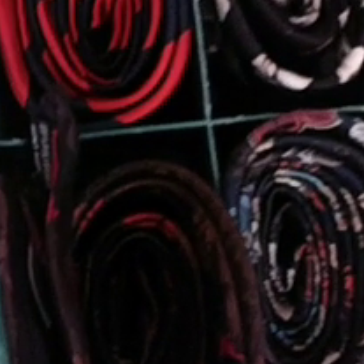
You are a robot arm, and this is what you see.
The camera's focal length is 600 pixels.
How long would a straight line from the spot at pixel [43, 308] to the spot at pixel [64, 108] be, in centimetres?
They're about 5.0 centimetres apart.
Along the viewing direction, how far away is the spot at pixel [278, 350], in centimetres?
19.0 centimetres, roughly.
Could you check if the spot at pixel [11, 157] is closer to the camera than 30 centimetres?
yes
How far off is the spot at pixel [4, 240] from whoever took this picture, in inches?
5.4 inches, roughly.
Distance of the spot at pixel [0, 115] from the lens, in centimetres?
It's roughly 15.8 centimetres from the lens.
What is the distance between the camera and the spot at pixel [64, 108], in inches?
I'd say 5.8 inches.
